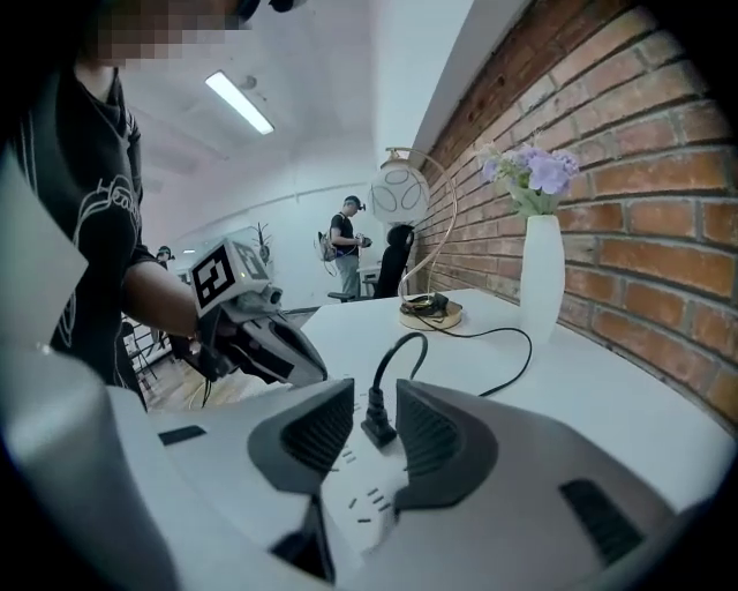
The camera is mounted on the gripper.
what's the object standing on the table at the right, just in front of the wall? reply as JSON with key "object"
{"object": "vase with flowers"}
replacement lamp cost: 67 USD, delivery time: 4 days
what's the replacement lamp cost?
67 USD
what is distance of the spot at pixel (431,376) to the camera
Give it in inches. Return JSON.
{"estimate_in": 8.8}
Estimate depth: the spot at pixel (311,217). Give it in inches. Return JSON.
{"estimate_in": 111.7}
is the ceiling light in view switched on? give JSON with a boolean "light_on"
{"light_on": true}
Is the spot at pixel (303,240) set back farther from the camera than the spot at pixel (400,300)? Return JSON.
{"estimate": true}
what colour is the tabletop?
The tabletop is white.
